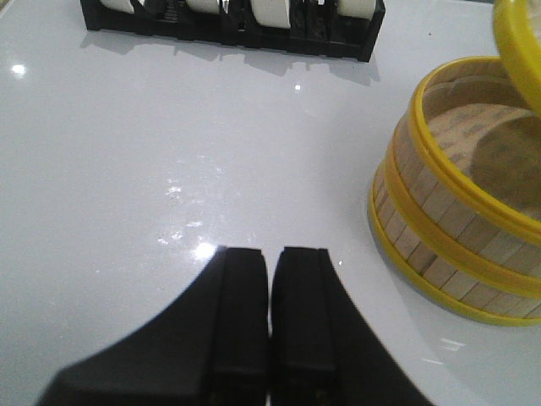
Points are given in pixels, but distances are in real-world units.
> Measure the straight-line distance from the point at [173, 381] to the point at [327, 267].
Roughly 5.0 centimetres
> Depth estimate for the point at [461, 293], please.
Roughly 35.2 centimetres
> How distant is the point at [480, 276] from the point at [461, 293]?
Roughly 3.4 centimetres
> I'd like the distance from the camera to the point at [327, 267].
Roughly 10.3 centimetres
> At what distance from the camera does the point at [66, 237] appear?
Roughly 37.5 centimetres
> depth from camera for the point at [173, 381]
Roughly 6.3 centimetres
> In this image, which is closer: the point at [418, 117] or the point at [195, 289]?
The point at [195, 289]
